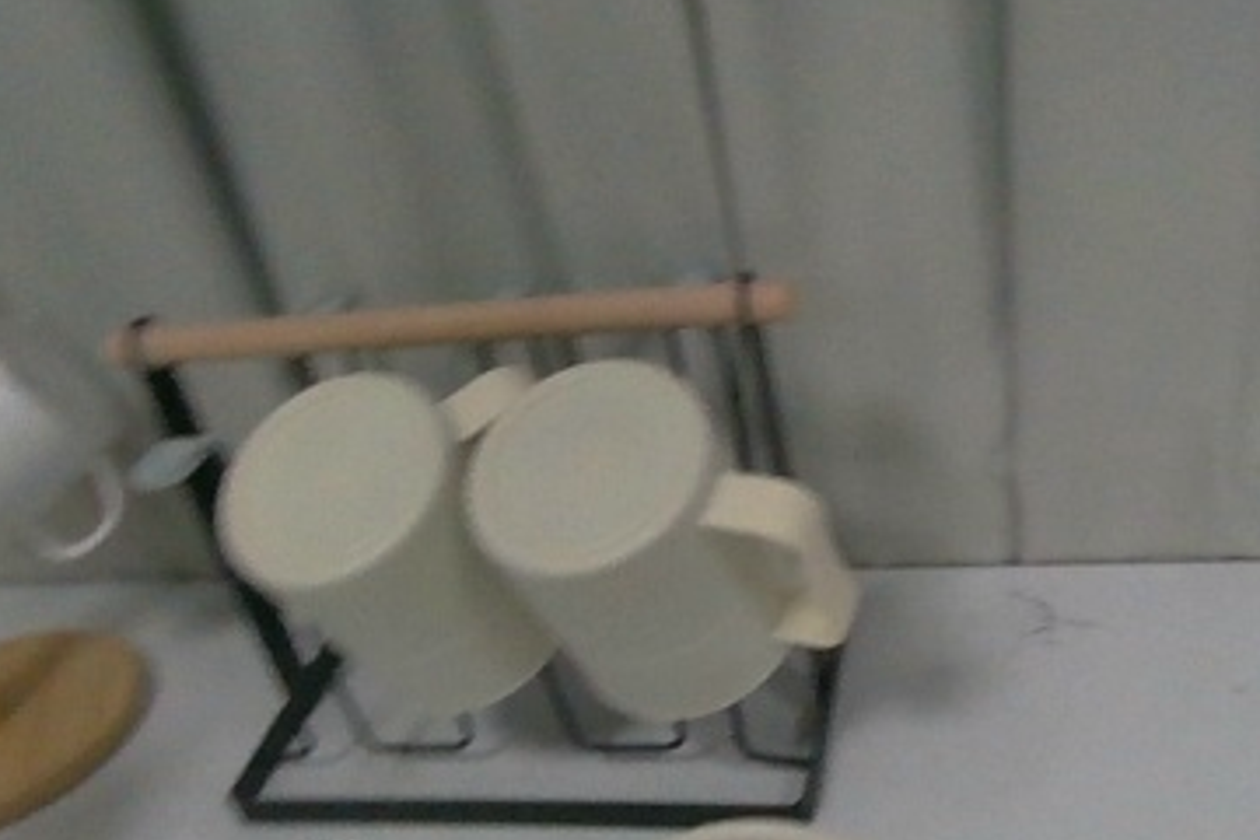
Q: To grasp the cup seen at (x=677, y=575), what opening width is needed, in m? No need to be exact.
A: 0.07 m
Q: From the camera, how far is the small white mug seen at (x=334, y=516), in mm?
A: 412 mm
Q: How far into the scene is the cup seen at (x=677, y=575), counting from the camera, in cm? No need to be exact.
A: 40 cm
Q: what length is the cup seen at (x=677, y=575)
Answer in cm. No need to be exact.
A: 12 cm
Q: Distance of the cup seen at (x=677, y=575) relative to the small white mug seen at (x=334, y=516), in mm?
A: 104 mm
